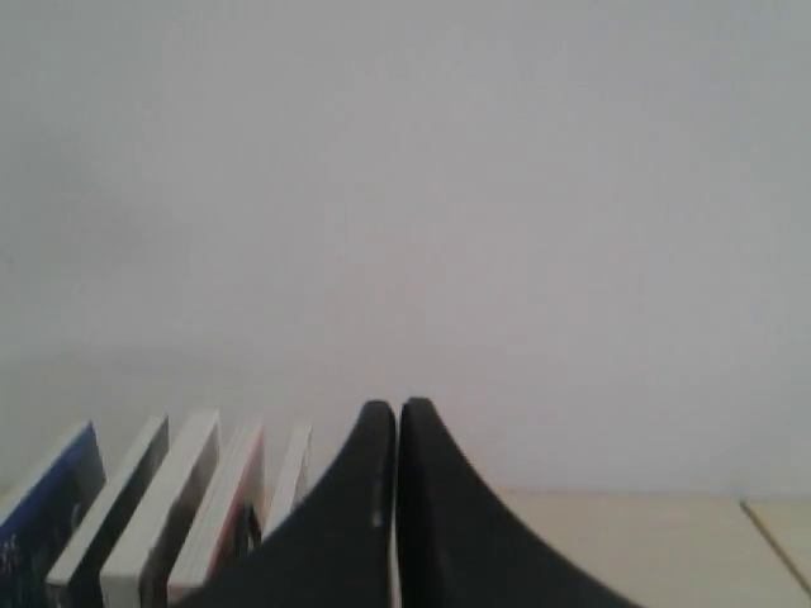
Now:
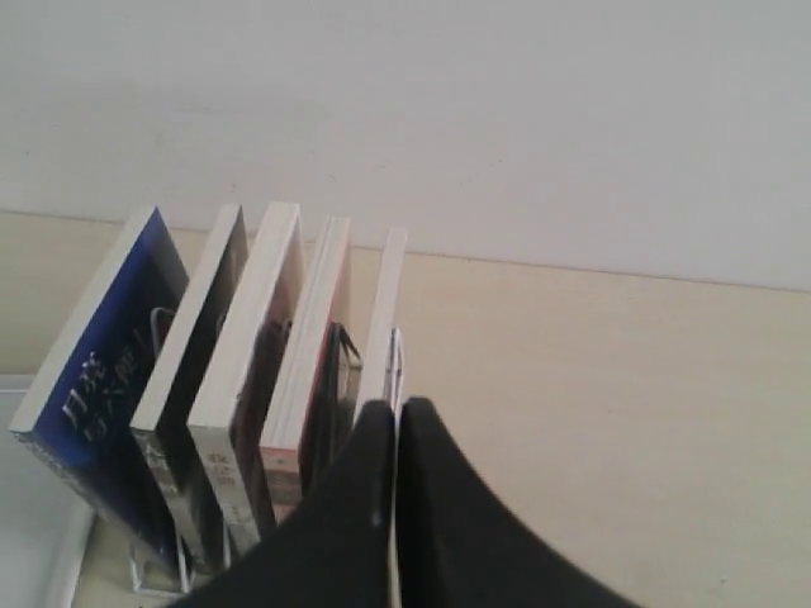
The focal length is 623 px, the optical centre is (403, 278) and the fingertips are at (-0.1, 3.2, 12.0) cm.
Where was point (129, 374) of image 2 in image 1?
[42, 570]
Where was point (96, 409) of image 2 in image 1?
[8, 594]
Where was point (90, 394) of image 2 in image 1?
[5, 576]
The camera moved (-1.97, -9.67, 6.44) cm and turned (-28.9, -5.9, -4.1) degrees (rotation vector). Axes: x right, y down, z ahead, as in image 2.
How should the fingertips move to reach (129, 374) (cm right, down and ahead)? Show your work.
In image 1: (42, 570)
Lens distortion: small
Without the rotation = (42, 570) rotated by (28.9, 5.9, 4.1) degrees = (142, 211)
Shift in y = 211 - 374 = -163 px
Pixels from centre = 211 - 278 = -67 px
Depth = (focal length * move down - pixels from centre * move ahead) / shift = (623 * (-9.67) - (-67) * 6.44) / (-163) = (-6024.41 - (-431.48)) / (-163) = -5592.93 / (-163) = 34.3 cm
Right of the camera ~ -14.9 cm
Down from the camera ~ 5.2 cm
Offset = (right, down, depth) - fingertips = (-14.9, 5.2, 34.3) - (-0.1, 3.2, 12.0) = (-14.8, 2.0, 22.3) cm
Is that point where the fingertips would close? no
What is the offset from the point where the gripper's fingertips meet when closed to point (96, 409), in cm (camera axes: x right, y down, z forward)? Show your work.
In image 1: (8, 594)
Lens distortion: too large to triangulate
Depth by eye ~ 31.4 cm
Right of the camera ~ -15.3 cm
Down from the camera ~ 6.6 cm
Offset = (right, down, depth) - fingertips = (-15.3, 6.6, 31.4) - (-0.1, 3.2, 12.0) = (-15.2, 3.4, 19.4) cm
Is that point where the fingertips would close? no
